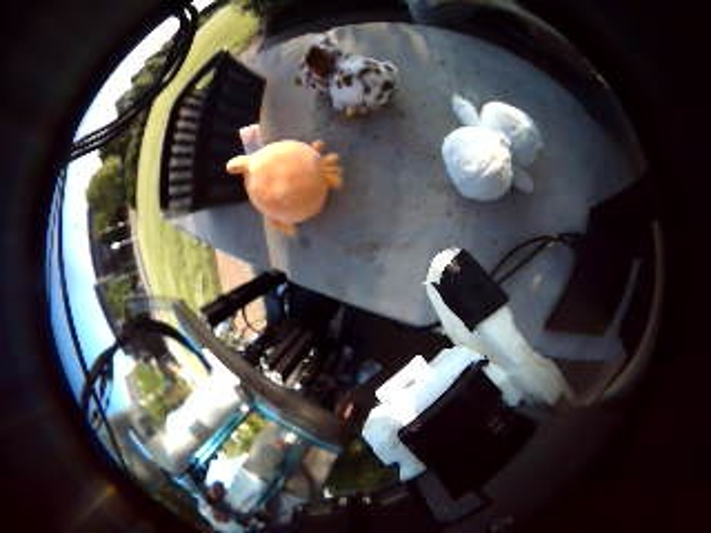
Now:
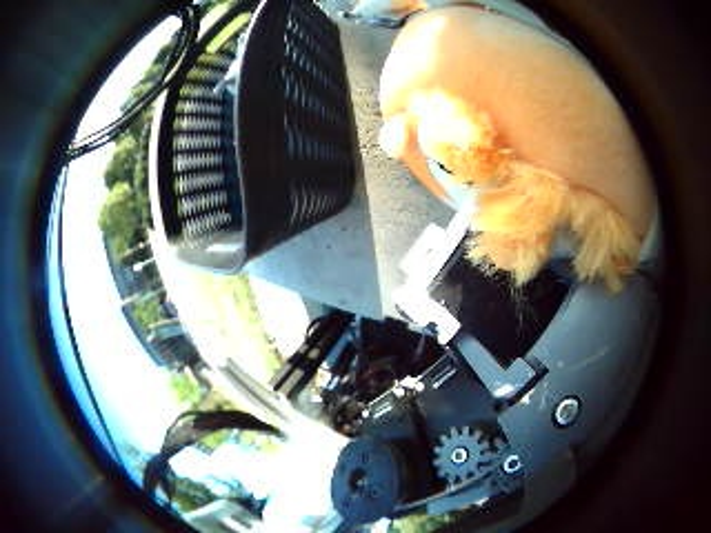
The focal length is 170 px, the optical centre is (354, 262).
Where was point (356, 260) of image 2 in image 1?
[256, 228]
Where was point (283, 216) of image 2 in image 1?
[205, 195]
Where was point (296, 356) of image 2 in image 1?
[222, 296]
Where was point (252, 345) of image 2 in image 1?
hidden
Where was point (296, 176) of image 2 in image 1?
[212, 182]
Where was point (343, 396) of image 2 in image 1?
[257, 345]
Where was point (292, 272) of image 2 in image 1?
[229, 238]
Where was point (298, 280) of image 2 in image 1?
[232, 244]
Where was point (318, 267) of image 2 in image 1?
[241, 234]
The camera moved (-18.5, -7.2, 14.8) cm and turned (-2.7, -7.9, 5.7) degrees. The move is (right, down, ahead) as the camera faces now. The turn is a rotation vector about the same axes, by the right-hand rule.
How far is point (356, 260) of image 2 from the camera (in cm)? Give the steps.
Match in image 1: (256, 228)
Lens distortion: too large to triangulate
Estimated depth ≈ 23.1 cm
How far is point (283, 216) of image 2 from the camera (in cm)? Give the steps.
Match in image 1: (205, 195)
Lens distortion: too large to triangulate
Estimated depth ≈ 8.8 cm
